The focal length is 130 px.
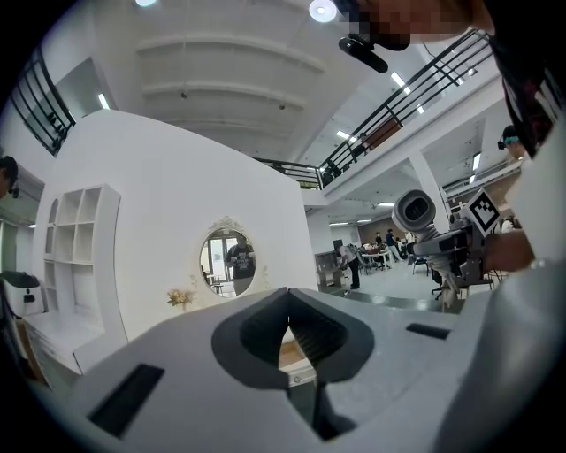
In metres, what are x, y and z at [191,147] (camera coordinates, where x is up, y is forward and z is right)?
(0.799, 1.102, -0.959)

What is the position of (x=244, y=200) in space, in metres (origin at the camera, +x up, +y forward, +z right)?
(0.222, 1.188, -0.365)

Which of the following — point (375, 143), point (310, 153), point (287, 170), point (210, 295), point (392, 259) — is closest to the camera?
point (210, 295)

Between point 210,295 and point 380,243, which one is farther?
point 380,243

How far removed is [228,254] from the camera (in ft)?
3.373

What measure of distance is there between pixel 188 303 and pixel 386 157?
11.529 feet

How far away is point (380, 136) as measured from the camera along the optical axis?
2.205 metres

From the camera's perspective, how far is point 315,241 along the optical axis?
4.651 m

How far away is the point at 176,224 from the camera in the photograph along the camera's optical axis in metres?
0.894

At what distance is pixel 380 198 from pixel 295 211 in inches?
174.07

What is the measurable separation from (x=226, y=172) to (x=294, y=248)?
0.982 meters

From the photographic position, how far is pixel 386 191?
11.677ft

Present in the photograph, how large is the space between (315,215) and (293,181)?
11.922 feet

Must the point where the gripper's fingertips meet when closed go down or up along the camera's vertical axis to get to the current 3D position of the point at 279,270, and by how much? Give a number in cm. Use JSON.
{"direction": "down", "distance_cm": 35.5}

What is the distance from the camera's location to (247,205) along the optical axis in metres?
1.186

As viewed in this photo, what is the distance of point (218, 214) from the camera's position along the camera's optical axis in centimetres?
105.9

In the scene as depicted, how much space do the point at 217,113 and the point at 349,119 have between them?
17.427 feet

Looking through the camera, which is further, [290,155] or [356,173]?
[290,155]

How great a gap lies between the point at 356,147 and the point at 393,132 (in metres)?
0.937

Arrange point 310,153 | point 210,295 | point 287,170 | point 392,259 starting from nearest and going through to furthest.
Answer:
point 210,295, point 287,170, point 392,259, point 310,153

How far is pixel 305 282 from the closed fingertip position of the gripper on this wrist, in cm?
123.9

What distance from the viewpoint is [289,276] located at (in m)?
1.175

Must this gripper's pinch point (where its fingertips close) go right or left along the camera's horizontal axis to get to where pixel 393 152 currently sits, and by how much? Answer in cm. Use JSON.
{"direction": "right", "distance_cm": 198.0}

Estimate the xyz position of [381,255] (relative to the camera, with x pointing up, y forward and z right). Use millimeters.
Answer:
(-1264, 4706, 3992)

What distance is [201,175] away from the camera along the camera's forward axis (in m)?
1.076

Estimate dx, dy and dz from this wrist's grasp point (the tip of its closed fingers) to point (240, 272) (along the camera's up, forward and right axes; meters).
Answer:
(-0.338, 0.923, -0.364)

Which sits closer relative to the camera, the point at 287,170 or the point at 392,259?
the point at 287,170
